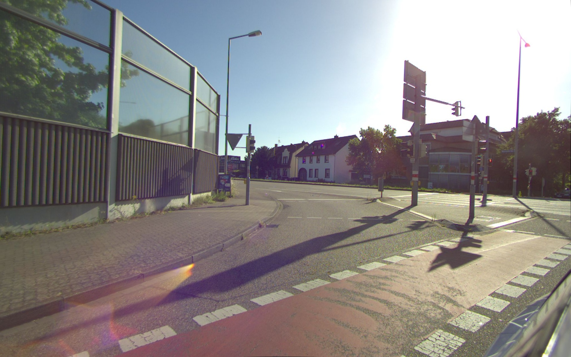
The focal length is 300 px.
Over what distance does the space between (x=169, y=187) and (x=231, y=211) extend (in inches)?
89.3

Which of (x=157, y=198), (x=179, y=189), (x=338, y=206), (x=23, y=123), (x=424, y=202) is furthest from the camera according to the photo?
(x=424, y=202)

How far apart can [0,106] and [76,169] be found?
178cm

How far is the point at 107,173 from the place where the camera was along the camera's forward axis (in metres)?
7.58

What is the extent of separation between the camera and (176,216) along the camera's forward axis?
8608 mm

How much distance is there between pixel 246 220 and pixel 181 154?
3900 mm

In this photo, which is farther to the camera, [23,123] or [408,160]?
[408,160]

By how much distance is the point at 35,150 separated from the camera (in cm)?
618

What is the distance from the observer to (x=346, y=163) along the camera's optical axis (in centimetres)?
6185

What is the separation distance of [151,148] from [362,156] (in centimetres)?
5205

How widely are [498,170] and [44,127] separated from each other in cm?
5732

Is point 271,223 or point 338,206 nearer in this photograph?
point 271,223

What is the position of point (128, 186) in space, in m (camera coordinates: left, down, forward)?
(4.27, 0.32, 8.25)

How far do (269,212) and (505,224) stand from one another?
770 centimetres

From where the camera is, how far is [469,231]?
311 inches

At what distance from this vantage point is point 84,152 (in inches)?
277

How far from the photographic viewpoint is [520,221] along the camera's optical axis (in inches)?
382

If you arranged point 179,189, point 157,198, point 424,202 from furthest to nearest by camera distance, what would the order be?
point 424,202 → point 179,189 → point 157,198

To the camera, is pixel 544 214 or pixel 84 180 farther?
pixel 544 214

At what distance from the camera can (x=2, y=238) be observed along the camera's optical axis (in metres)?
5.49

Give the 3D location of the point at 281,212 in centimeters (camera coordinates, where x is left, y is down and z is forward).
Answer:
(2, 138, 1133)

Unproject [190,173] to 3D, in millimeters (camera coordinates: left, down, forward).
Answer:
(3507, -44, 11318)

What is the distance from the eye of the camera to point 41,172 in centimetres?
629
